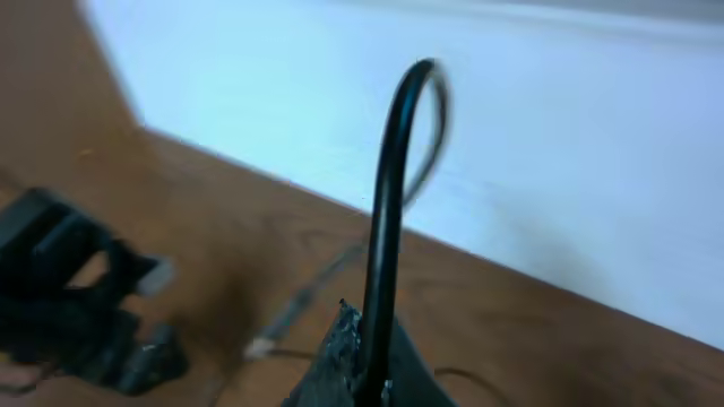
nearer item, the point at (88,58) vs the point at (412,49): The point at (412,49)
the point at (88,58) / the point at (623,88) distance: 1001 millimetres
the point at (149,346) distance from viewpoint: 354 millimetres
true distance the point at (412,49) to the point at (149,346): 435 millimetres
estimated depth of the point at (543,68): 382 millimetres
